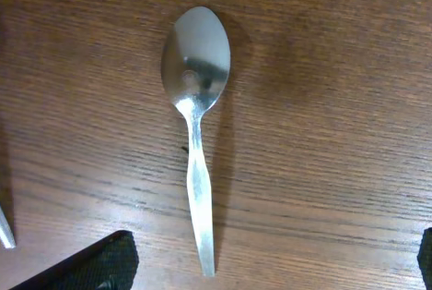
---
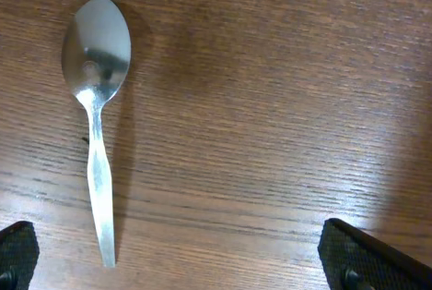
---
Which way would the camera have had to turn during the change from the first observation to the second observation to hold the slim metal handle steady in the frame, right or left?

left

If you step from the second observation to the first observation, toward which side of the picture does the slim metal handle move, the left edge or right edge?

right edge

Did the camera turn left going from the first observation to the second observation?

no

